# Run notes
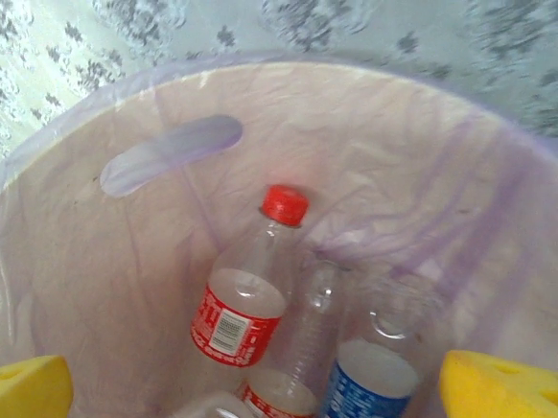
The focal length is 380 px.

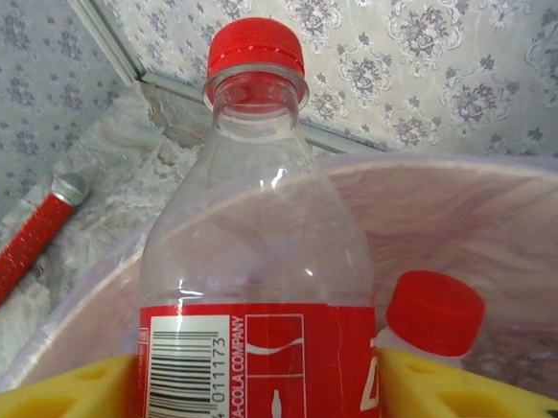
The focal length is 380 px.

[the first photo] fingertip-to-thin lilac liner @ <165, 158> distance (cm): 15.8
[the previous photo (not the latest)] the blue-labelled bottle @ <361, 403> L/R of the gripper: right
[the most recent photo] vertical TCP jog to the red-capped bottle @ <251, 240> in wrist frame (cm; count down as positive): -3.6
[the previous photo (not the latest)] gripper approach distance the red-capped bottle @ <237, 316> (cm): 14.1
